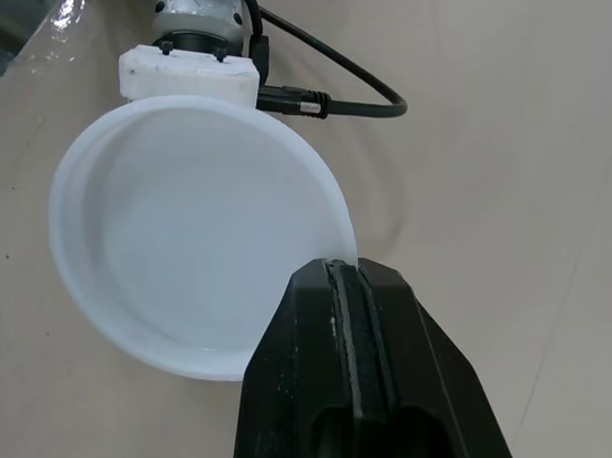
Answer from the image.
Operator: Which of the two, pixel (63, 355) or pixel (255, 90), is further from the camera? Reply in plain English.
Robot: Of pixel (63, 355) and pixel (255, 90), the one with the larger depth is pixel (63, 355).
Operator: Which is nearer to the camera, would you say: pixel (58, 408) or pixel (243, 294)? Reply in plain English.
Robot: Looking at pixel (58, 408) and pixel (243, 294), the camera sits closer to pixel (243, 294).
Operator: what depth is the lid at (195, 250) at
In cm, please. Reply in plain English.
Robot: The lid at (195, 250) sits 11.0 cm from the camera.
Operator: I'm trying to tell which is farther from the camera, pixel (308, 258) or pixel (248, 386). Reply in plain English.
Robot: Seen from the camera, of pixel (308, 258) and pixel (248, 386) the further one is pixel (308, 258).
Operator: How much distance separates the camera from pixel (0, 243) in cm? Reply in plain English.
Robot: Looking through the camera, pixel (0, 243) is about 22.1 cm away.
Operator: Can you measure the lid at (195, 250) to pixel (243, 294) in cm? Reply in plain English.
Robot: Between the lid at (195, 250) and pixel (243, 294), the distance is 1.6 cm.
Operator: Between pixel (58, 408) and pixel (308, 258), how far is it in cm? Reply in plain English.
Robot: Taking depth into account, pixel (308, 258) and pixel (58, 408) are 18.9 cm apart.
